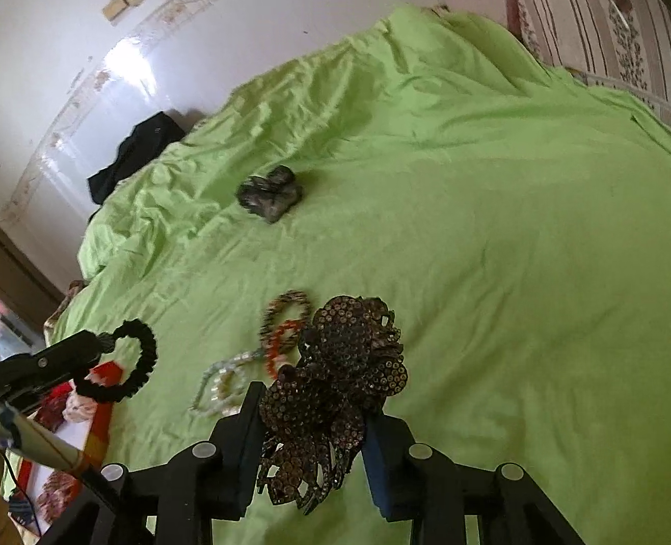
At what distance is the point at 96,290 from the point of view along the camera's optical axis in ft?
1.814

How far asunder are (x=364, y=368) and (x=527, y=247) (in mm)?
186

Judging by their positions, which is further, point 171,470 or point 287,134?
point 287,134

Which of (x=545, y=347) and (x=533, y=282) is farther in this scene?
(x=533, y=282)

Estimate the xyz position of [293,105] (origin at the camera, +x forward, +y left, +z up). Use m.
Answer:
(0.491, 0.066, 0.295)

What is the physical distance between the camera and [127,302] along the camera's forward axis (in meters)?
0.513

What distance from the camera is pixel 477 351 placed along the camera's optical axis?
0.178 metres

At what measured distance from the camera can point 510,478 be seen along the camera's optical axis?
59 millimetres

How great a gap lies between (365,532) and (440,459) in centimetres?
10.1

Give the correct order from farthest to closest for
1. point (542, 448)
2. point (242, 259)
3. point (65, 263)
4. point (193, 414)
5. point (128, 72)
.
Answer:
point (65, 263) > point (128, 72) > point (242, 259) > point (193, 414) > point (542, 448)

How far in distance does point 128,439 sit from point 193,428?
0.349ft

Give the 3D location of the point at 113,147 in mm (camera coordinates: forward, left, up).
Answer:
(761, 688, 428)

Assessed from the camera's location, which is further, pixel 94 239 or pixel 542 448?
pixel 94 239

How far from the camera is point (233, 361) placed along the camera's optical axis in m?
0.265

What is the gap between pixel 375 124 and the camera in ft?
1.545

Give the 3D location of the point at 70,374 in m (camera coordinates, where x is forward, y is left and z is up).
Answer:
(0.123, 0.150, -0.053)

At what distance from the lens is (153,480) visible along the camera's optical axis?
0.056 m

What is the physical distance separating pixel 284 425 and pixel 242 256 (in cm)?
33.3

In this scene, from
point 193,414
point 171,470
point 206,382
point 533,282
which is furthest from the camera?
point 206,382

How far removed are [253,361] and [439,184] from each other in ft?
0.868

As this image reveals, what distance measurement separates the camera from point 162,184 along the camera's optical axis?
1.847 feet

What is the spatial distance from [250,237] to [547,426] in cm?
41.3

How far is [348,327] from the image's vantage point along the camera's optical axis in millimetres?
110
